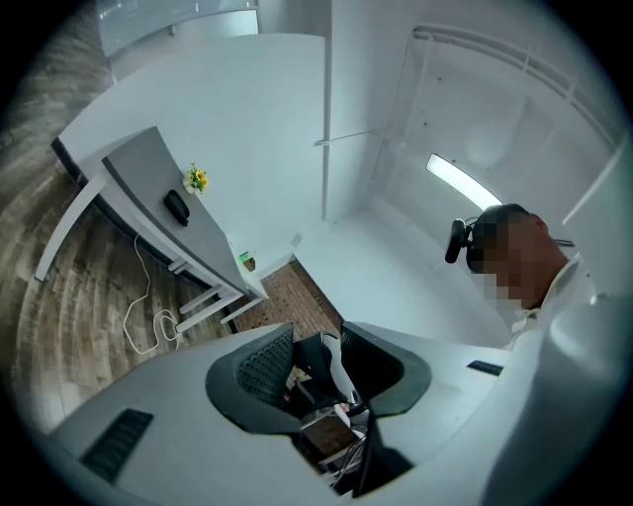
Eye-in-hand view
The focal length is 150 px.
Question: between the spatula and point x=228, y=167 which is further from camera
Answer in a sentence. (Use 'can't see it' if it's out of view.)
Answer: can't see it

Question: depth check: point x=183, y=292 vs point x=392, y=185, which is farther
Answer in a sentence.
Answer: Point x=392, y=185 is the more distant one.

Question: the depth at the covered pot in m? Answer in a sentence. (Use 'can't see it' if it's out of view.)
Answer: can't see it

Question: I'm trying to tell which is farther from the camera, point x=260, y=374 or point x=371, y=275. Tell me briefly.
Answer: point x=371, y=275

